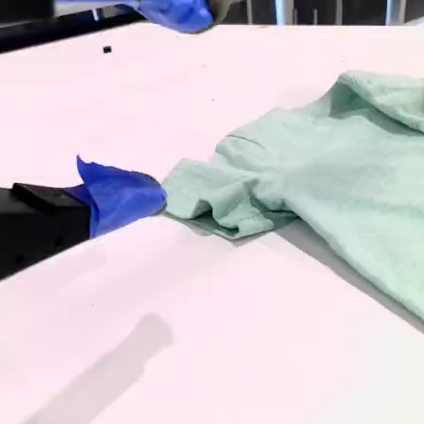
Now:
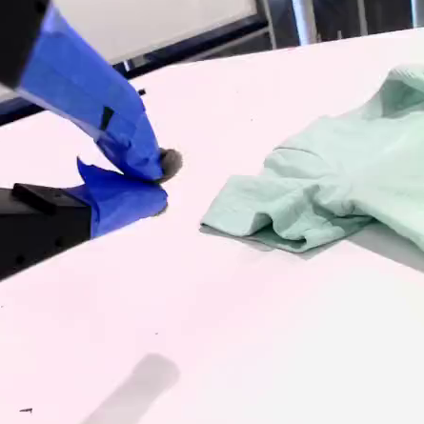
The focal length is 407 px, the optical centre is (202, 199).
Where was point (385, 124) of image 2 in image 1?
[328, 124]
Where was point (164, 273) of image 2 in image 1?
[106, 248]
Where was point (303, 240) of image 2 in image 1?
[236, 229]
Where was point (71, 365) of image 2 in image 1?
[6, 329]
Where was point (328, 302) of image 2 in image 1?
[246, 288]
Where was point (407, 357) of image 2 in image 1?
[298, 339]
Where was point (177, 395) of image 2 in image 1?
[102, 362]
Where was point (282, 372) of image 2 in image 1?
[196, 346]
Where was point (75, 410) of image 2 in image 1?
[6, 370]
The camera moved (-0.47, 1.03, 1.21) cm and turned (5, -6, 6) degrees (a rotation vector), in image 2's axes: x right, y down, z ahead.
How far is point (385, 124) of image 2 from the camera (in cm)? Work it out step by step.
Same point in image 1: (328, 124)
Lens distortion: too large to triangulate
Depth by eye ≈ 25.9 cm
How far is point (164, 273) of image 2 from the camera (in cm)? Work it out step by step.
Same point in image 1: (106, 248)
Lens distortion: too large to triangulate
Depth by eye ≈ 19.7 cm
